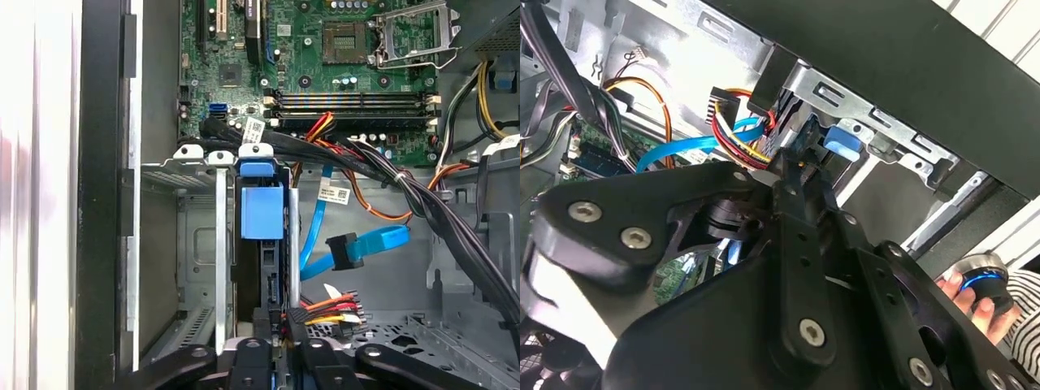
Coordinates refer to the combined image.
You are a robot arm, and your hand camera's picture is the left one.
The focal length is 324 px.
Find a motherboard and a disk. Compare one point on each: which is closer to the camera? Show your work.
Motherboard: pixel (325, 49), depth ≈ 30.5 cm
Disk: pixel (261, 213), depth ≈ 16.1 cm
Comparison: 16.1 < 30.5
Answer: disk
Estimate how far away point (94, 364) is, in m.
0.14
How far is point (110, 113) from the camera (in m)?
0.15
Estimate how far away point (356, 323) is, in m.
0.18
